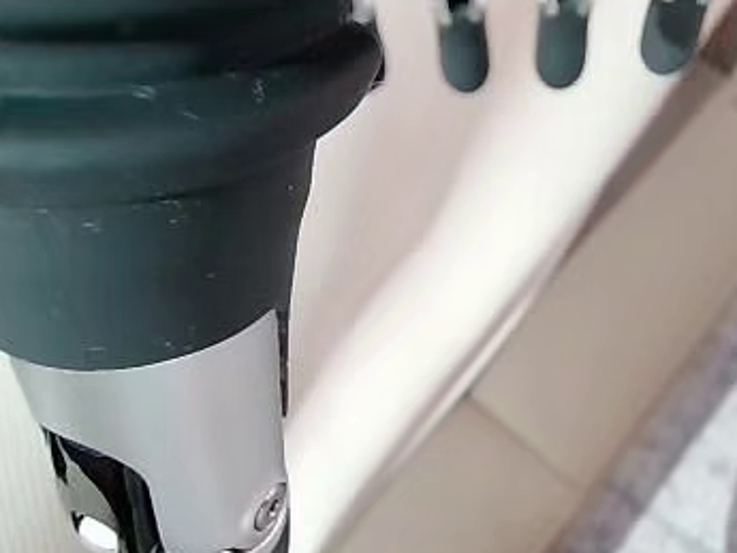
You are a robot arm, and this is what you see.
Find the depth of the spot at pixel (481, 368).
Answer:
33.1 centimeters.
How far back from the lens is the spot at pixel (714, 223)?
Answer:
33.5 centimeters from the camera.
How much distance separates the camera from the spot at pixel (507, 199)?
Answer:
Looks like 28.4 centimeters.
which is nearer, the spot at pixel (686, 212) or the spot at pixel (725, 475)
Answer:
The spot at pixel (686, 212), by the look of it.
What's the camera's distance to the spot at pixel (706, 220)?
Answer:
The camera is 33.5 centimeters from the spot at pixel (706, 220).
Range to the spot at pixel (586, 11)?
Answer:
The spot at pixel (586, 11) sits about 17.0 centimeters away.
What's the spatial distance between the spot at pixel (507, 199) and the spot at pixel (714, 223)?
Answer:
It's about 13.2 centimeters.
